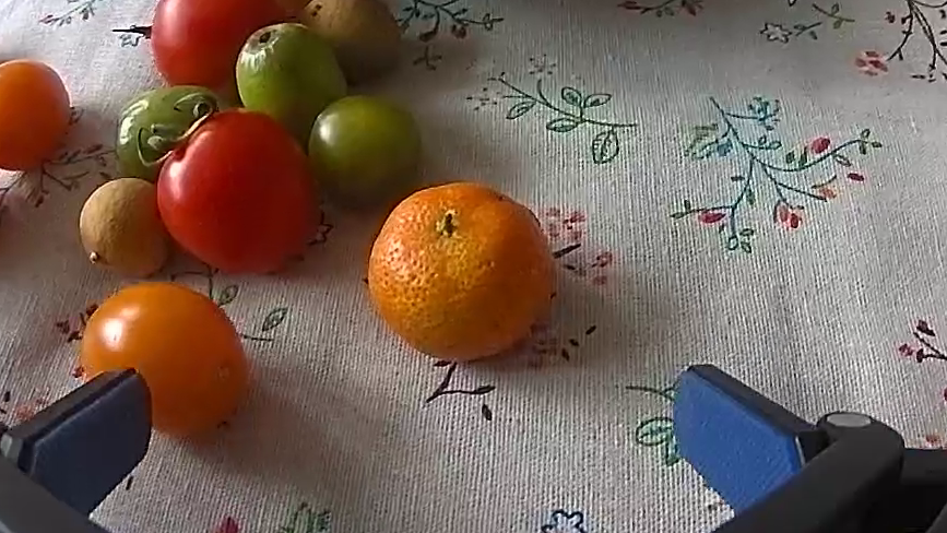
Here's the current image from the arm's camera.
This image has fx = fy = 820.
Query: If the mandarin stays put, which way does the orange tomato at pixel (x=163, y=355) go to reach it, right or left?
a: left
b: right
Result: b
Query: Which vertical direction in the frame gets the mandarin over to the orange tomato at pixel (x=163, y=355)?
a: down
b: up
Result: a
Query: Does the mandarin measure more than 80mm in width?
a: No
b: Yes
Result: a
